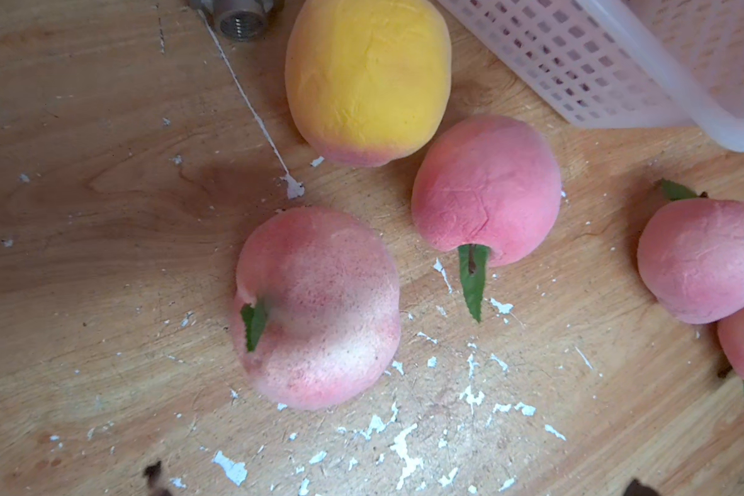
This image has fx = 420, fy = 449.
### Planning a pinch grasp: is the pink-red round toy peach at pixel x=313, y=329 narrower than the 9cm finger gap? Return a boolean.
True

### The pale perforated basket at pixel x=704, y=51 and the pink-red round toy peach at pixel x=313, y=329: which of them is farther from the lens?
The pale perforated basket

